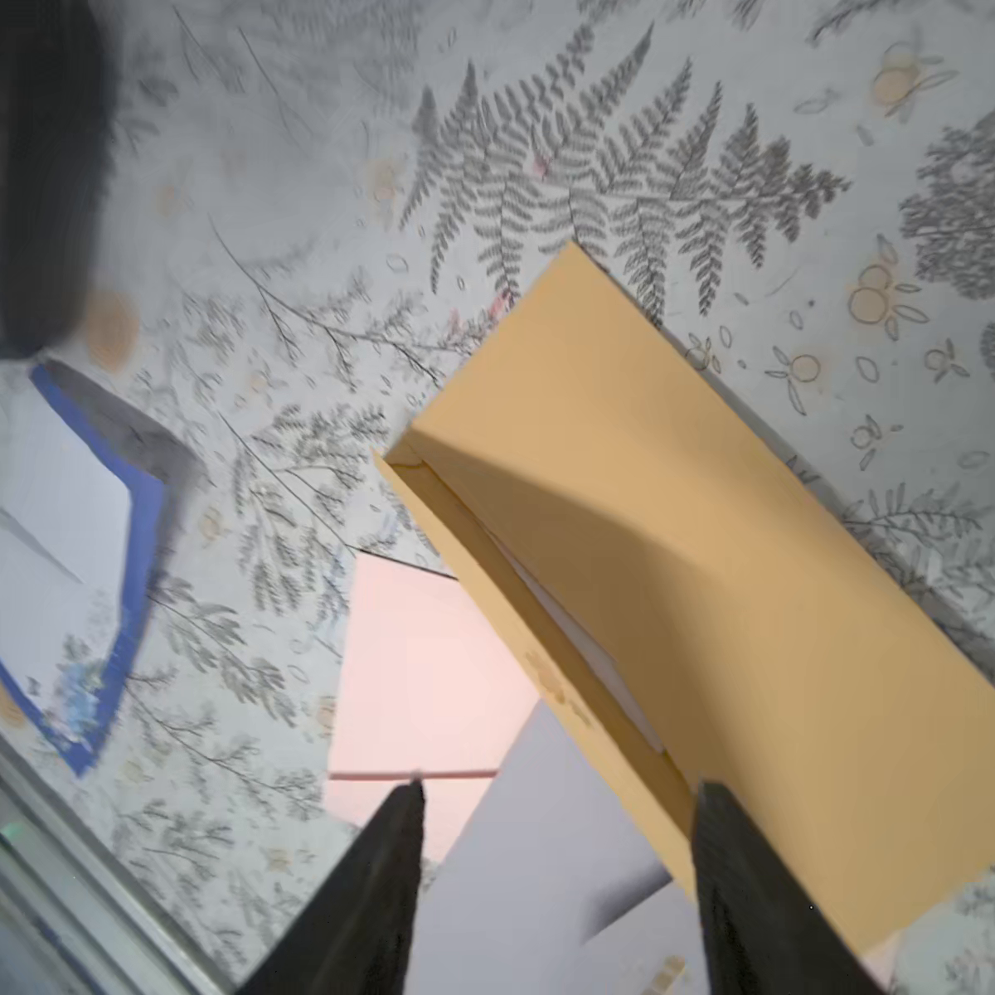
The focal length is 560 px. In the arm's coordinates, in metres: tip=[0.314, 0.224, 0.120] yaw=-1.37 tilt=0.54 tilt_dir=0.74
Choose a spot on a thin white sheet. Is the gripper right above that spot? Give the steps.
Thin white sheet: at (597, 663)
Going straight down, the gripper lands at: (645, 657)
Offset right in the image ≈ -0.017 m
Offset up in the image ≈ -0.004 m
Image right, in the arm's axes = (cos(yaw), sin(yaw)) = (cos(-1.37), sin(-1.37)) = (0.199, -0.980)
Image up, in the arm's axes = (-sin(yaw), cos(yaw)) = (0.980, 0.199)
Move = offset right × image right + offset up × image up = -0.017 × (0.199, -0.980) + (-0.004) × (0.980, 0.199) = (-0.007, 0.016) m
Goal = tip + move = (0.314, 0.224) + (-0.007, 0.016) = (0.307, 0.240) m
Distance to move = √((-0.007)² + 0.016²) = 0.017 m
Lined up (within 0.02 m)? 0.017 < 0.02, so yes
